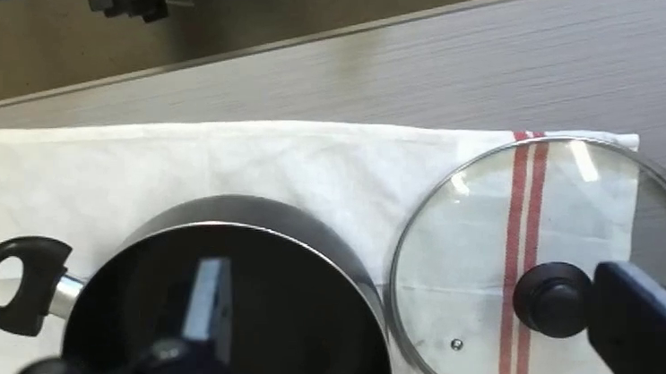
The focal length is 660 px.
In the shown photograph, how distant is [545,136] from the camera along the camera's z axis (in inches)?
20.32

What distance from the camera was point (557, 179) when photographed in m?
0.53

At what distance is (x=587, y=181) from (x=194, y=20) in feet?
3.60

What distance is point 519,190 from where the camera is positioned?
1.744ft

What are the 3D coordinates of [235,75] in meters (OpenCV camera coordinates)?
(-0.078, -0.088, 0.522)

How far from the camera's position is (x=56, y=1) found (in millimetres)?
1441

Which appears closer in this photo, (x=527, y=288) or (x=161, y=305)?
(x=527, y=288)

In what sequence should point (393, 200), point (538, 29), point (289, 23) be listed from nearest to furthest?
1. point (538, 29)
2. point (393, 200)
3. point (289, 23)

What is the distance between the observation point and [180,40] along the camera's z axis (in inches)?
56.97

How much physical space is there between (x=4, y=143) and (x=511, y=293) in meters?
0.45

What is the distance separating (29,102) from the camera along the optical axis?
53.5 cm

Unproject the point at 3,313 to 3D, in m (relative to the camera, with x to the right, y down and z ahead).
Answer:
(-0.243, 0.094, 0.466)

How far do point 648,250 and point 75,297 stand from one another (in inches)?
17.46

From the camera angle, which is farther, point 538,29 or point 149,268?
point 149,268

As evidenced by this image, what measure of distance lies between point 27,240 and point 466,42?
353 millimetres

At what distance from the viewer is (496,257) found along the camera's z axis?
54.7cm

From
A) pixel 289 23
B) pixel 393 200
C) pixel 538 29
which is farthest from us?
pixel 289 23

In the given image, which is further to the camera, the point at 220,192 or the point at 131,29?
the point at 131,29

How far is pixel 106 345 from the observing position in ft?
1.69

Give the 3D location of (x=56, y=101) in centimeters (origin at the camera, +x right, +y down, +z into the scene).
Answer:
(-23.0, -7.1, 53.4)

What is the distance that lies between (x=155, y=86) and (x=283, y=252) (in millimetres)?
172

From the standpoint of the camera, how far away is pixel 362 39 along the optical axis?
511mm

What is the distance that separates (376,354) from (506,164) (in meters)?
0.18
